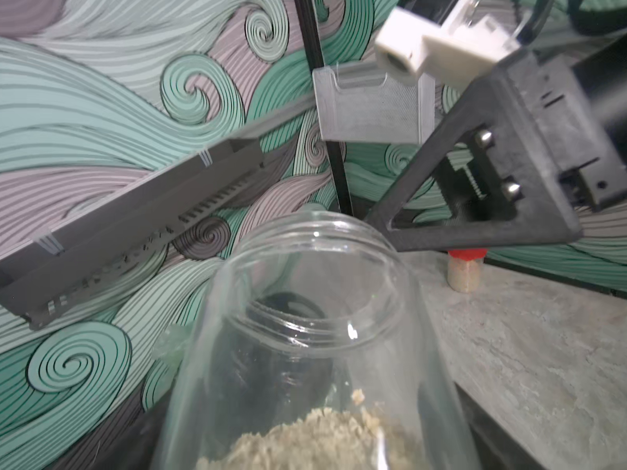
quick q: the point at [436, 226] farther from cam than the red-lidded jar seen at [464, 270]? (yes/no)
no
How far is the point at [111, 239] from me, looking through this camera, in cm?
about 34.5cm
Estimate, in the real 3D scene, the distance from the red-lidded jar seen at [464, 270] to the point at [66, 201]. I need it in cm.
about 73.1cm
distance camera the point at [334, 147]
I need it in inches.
about 31.5in
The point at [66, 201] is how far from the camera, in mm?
about 416mm
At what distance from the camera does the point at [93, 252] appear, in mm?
about 335mm
